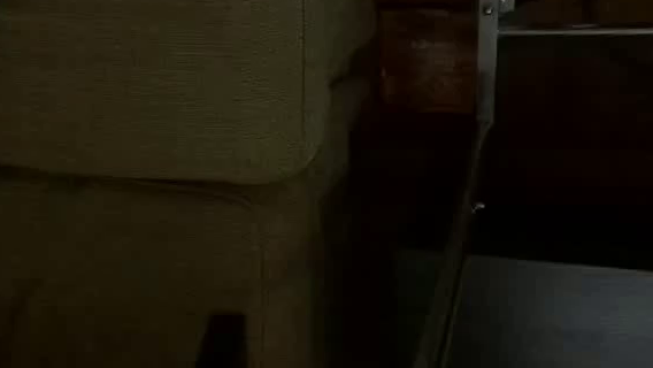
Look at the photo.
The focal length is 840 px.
**Find the distance between the point at <525, 100> and the camera. A rough figure will do. Write numbers in words.**
Forty-six inches.

**Guess how far the point at <83, 292> is from the lens. A rough figure will do. Write numbers in words.**
Thirty-eight inches.

**Is the point at <551, 31> more distant from the camera than 30 inches?**
Yes.

